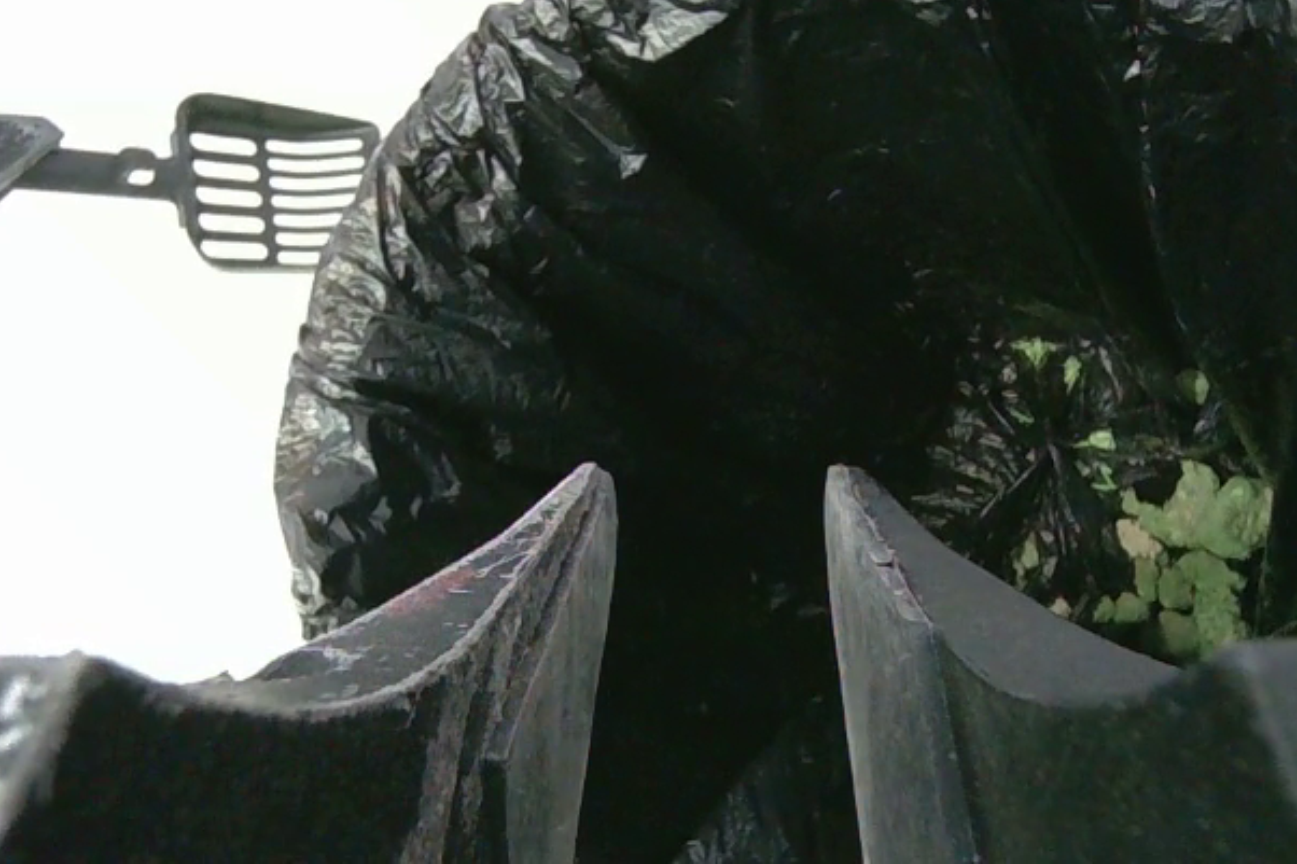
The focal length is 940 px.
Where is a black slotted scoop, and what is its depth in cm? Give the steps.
Location: (255, 175)
Endpoints: (185, 228), (210, 95)
Apparent span = sqrt((210 - 185)^2 + (228 - 95)^2) = 135 px
Real span ≈ 7.5 cm
Depth = focal length * real span / apparent span = 940 * 7.5 / 135 = 52.2 cm
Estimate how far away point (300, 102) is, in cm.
76.4
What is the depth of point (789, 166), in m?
0.28
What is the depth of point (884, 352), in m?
0.38
